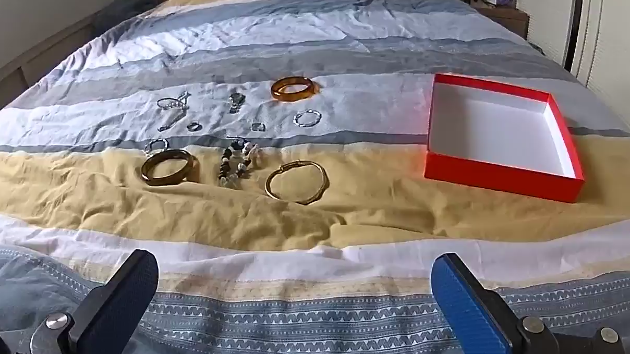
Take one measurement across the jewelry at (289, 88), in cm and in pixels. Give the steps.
True size ≈ 8.3 cm
Edges: (270, 88), (316, 88)
Size in pixels = 316 - 270 = 46 px
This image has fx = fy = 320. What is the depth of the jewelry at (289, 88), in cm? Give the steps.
Distance = focal length × true size / size in pixels = 320 × 8.3 / 46 = 57.7 cm
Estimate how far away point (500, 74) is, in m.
0.527
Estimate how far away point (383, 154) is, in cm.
39.0
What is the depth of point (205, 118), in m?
0.504
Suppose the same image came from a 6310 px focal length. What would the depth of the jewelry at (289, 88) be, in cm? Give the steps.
Distance = focal length × true size / size in pixels = 6310 × 8.3 / 46 = 1138.5 cm
